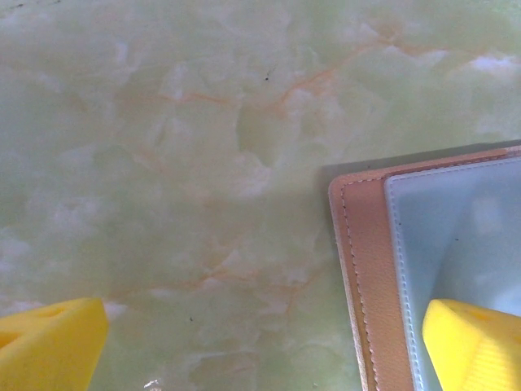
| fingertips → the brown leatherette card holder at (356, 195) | 4.3 cm |
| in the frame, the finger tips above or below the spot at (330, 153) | below |
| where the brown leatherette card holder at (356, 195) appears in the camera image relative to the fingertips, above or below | above |
